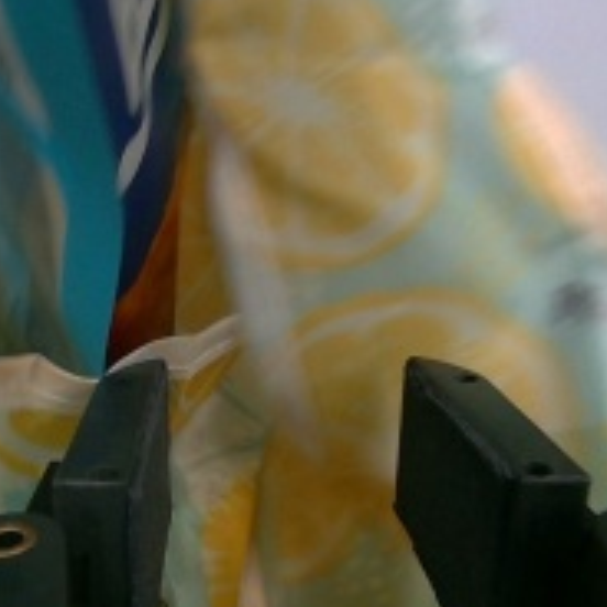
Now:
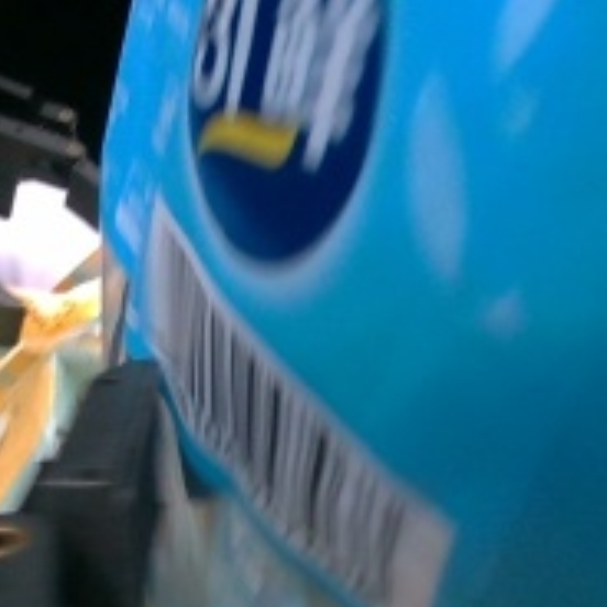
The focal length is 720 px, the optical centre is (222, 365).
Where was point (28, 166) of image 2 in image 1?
out of view
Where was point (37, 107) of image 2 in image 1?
out of view
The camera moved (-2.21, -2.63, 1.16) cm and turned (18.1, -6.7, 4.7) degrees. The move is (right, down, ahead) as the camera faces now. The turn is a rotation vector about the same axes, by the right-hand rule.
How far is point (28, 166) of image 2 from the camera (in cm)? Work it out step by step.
Match in image 1: out of view, so can't triangulate
Depth by eye ~ 29.6 cm
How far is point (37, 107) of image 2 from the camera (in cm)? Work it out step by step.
Match in image 1: out of view, so can't triangulate
Depth by eye ~ 30.4 cm
